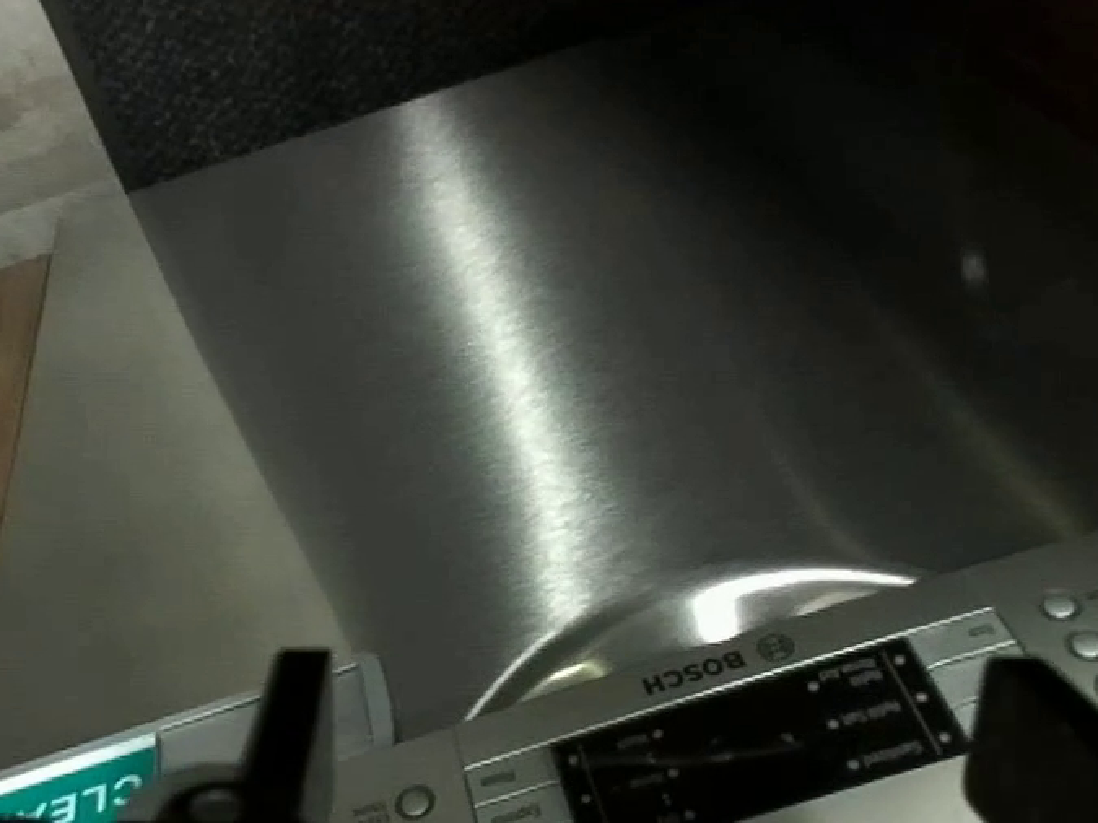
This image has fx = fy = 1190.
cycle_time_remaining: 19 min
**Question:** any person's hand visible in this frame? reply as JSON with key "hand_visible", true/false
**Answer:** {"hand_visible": false}

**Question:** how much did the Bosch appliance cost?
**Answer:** Can't tell its price from a photo.

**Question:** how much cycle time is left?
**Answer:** 19 min

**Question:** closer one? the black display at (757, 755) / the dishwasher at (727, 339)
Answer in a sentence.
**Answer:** Of the black display at (757, 755) and the dishwasher at (727, 339), the shallower in depth is the black display.

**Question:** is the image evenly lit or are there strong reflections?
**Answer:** Dim, with strong reflections

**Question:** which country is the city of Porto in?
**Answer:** Portugal

